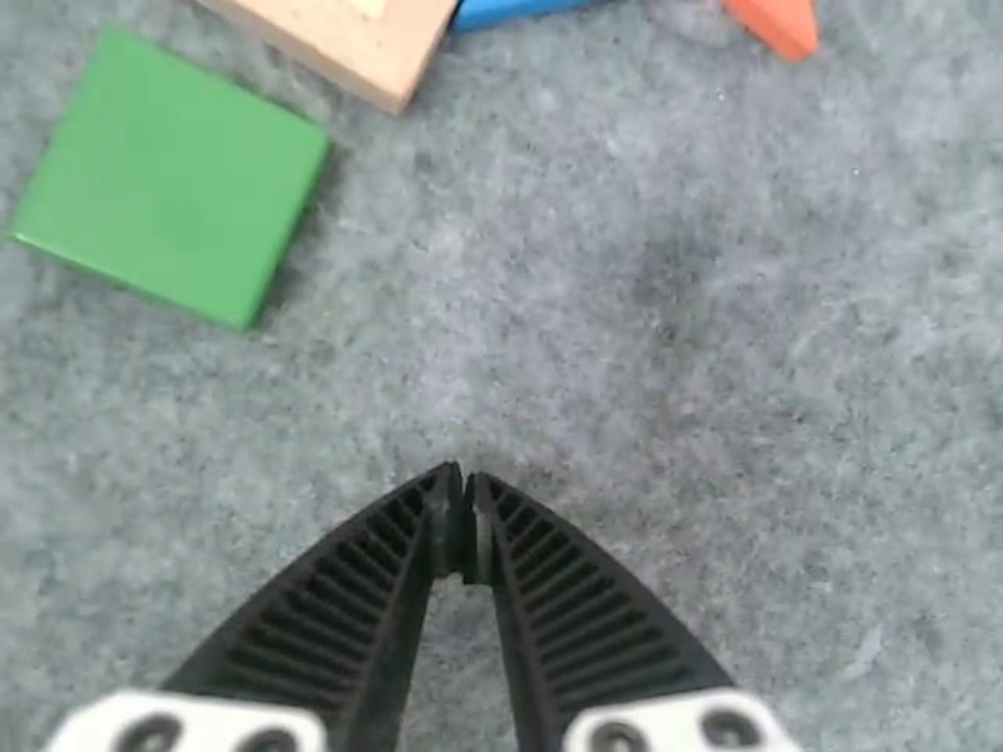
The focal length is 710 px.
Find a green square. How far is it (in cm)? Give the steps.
Location: (171, 174)
Opposite edges: (126, 283), (220, 76)
Size in pixels = sqrt((220 - 126)^2 + (283 - 76)^2) = 227 px
Physical size ≈ 3.5 cm
Depth = focal length * physical size / size in pixels = 710 * 3.5 / 227 = 10.9 cm
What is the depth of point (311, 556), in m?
0.099
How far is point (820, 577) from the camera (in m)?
0.156
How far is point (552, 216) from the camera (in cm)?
13.5
